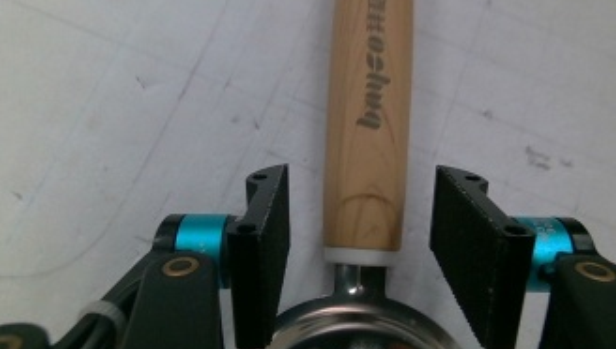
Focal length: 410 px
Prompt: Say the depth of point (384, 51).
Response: 11 centimeters

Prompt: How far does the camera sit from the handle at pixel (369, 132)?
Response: 11 centimeters

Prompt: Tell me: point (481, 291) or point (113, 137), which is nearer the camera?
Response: point (481, 291)

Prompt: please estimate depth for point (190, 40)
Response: 13 centimeters

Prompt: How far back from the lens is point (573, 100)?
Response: 13 centimeters

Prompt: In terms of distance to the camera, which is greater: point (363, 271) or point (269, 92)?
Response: point (269, 92)

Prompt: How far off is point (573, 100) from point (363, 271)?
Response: 9 centimeters

